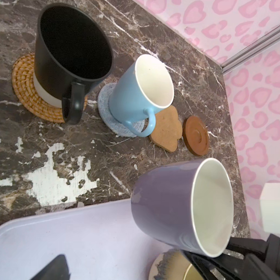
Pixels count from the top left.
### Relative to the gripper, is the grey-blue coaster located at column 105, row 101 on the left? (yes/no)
Yes.

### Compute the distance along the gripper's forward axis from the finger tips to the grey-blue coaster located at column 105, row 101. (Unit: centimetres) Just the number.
29.6

